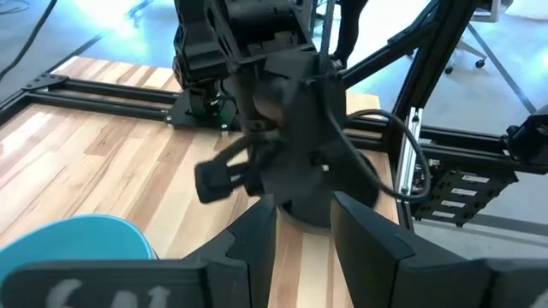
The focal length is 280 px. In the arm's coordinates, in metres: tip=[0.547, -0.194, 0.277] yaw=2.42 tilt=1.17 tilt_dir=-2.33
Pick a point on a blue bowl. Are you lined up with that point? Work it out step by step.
Blue bowl: at (94, 236)
Where the gripper would land, going straight down: below the picture
Gap right in the picture ≈ -0.175 m
Gap up in the picture ≈ 0.075 m
Picture right, in the arm's axes = (cos(yaw), sin(yaw)) = (cos(2.42), sin(2.42)) = (-0.751, 0.661)
Picture up, in the arm's axes = (-sin(yaw), cos(yaw)) = (-0.661, -0.751)
Move = gap right * picture right + gap up * picture up = -0.175 * (-0.751, 0.661) + 0.075 * (-0.661, -0.751) = (0.082, -0.172) m
Target = tip + move = (0.547, -0.194) + (0.082, -0.172) = (0.629, -0.366) m
Length of the move = sqrt(0.082^2 + (-0.172)^2) = 0.191 m
Lined up (within 0.02 m)? 0.191 >= 0.02, so no
